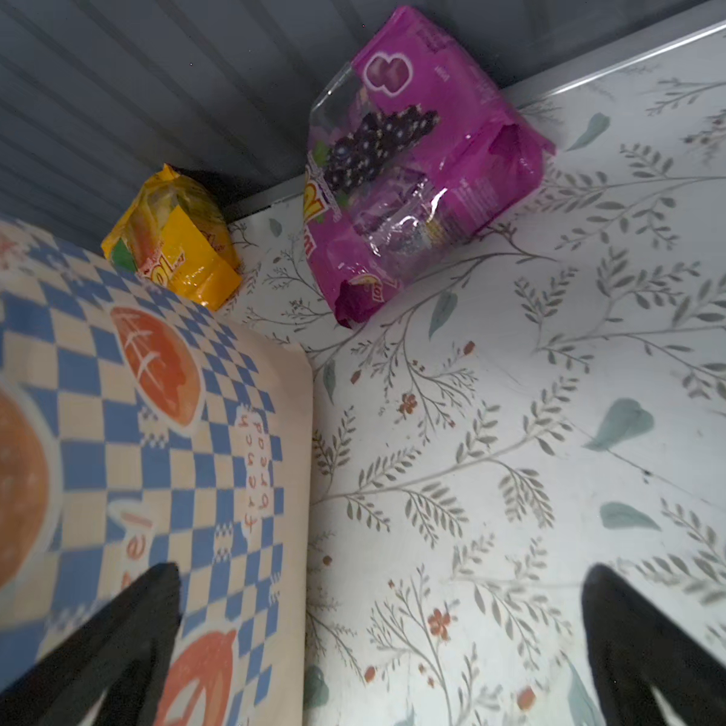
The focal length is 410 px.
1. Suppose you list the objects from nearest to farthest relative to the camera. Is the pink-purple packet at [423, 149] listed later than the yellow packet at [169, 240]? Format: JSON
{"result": "no"}
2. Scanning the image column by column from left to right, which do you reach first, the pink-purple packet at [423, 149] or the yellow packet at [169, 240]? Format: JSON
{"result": "the yellow packet"}
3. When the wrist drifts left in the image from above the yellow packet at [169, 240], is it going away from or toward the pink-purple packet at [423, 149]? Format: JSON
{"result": "away from"}
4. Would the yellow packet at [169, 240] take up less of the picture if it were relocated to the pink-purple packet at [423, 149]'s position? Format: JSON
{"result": "no"}
